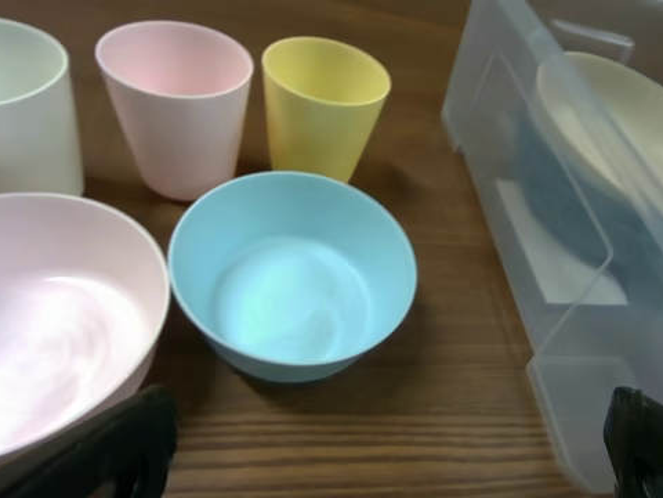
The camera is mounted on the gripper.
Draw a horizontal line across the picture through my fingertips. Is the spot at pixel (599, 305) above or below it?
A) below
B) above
B
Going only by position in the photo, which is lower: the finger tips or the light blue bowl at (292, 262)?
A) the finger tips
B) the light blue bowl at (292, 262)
A
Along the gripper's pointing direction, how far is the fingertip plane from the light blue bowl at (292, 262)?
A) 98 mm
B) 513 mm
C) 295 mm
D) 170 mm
D
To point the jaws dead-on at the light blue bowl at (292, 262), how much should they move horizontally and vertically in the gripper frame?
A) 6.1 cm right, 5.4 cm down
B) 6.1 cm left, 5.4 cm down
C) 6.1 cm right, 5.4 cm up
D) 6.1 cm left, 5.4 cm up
B
